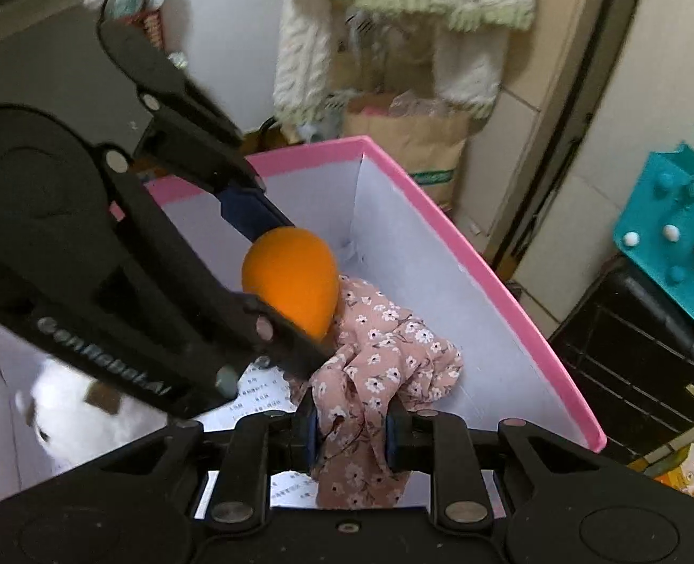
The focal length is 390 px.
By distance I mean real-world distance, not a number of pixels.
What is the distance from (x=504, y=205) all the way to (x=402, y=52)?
22.70 inches

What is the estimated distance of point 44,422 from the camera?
0.457 feet

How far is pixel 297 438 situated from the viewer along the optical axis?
0.092 m

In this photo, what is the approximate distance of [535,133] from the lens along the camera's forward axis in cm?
92.7

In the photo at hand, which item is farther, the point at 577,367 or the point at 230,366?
the point at 577,367

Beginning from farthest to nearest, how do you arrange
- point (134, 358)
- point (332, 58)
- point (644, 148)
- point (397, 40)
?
point (397, 40) > point (332, 58) > point (644, 148) > point (134, 358)

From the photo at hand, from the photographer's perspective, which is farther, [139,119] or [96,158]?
[139,119]

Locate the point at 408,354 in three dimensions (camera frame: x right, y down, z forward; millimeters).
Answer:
(22, 25, 137)

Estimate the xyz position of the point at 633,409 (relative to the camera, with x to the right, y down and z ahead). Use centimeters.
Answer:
(56.5, 24.0, 60.3)

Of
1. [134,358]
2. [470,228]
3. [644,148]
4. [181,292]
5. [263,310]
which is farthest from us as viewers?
[470,228]

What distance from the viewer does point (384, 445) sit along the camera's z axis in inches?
4.18

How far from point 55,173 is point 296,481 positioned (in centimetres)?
19.5

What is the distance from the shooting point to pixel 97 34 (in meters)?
0.091

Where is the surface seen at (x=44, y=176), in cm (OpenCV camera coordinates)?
(-6.3, -2.3, 6.3)

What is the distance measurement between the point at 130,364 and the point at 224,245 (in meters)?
0.174

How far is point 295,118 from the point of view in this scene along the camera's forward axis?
844 mm

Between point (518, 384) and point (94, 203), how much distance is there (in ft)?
0.567

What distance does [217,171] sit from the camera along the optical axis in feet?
0.486

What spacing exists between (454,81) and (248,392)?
38.47 inches

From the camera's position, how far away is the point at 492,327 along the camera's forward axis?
6.80 inches

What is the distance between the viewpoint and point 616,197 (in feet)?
2.300

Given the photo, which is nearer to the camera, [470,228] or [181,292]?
[181,292]

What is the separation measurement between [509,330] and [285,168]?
0.146m
